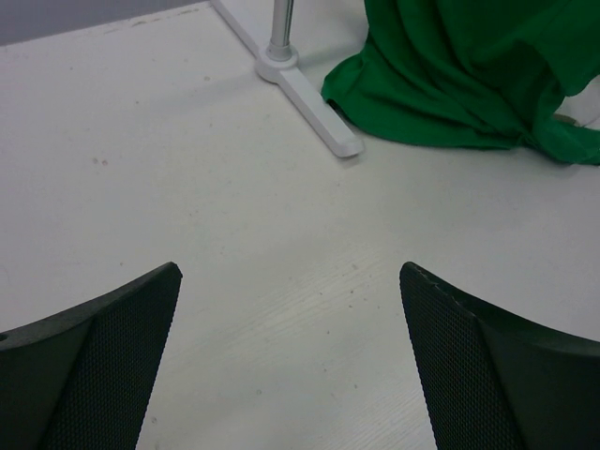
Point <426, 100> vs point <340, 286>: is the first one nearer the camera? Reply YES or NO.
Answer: NO
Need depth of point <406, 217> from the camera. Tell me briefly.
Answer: Point <406, 217> sits about 17.2 inches away.
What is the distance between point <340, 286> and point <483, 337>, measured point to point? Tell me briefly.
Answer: Best guess: 12.1 inches.
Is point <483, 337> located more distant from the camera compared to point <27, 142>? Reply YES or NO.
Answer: NO
